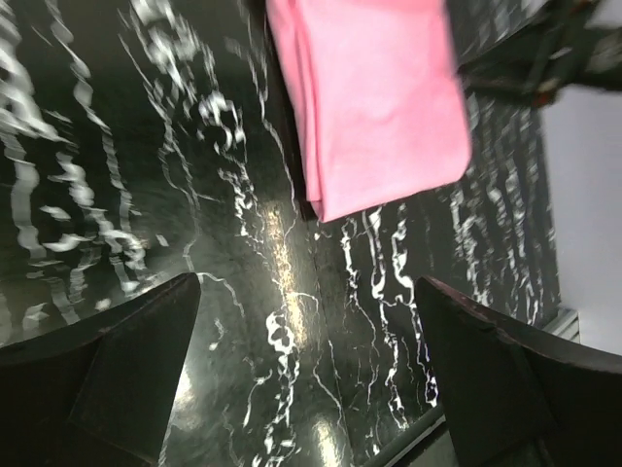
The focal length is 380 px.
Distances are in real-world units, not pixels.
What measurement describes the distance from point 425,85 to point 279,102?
174 millimetres

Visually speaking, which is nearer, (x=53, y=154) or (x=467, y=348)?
(x=467, y=348)

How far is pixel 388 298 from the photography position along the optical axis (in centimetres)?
42.6

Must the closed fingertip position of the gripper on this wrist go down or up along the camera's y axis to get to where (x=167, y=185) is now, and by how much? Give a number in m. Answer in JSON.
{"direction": "up", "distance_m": 0.059}

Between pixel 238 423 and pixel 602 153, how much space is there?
68.2 cm

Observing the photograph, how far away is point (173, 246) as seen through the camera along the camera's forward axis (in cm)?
29.0

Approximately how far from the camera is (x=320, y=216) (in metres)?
0.352

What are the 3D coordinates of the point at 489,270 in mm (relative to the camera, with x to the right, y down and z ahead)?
(255, 49, 545)

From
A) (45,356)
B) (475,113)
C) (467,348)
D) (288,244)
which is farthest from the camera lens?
(475,113)

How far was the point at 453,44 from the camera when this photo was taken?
1.605 feet

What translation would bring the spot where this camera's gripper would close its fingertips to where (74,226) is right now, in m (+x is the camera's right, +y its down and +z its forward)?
(-0.158, -0.027, 0.103)

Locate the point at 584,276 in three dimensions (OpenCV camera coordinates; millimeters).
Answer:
(501, 73, 691)

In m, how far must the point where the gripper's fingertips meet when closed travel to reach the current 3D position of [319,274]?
0.221

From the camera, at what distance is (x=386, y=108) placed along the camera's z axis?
38.1cm

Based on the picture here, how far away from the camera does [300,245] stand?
1.170 ft

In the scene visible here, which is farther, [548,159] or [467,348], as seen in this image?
[548,159]

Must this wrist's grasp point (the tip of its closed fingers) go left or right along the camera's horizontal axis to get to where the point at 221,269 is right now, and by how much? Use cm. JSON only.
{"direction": "left", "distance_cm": 7.3}

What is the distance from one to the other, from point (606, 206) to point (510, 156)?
0.699 feet

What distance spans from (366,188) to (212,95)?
157mm

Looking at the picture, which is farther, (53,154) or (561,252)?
(561,252)

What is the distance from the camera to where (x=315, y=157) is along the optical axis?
33.3cm

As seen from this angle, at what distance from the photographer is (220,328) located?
12.28 inches

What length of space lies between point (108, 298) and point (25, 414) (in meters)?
0.226

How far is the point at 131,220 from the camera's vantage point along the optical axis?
0.893 ft

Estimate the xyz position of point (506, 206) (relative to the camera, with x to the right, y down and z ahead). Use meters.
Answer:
(0.294, -0.046, 0.570)

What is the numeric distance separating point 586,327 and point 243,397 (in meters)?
0.714

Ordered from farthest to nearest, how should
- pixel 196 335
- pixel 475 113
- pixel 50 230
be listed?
pixel 475 113 > pixel 196 335 > pixel 50 230
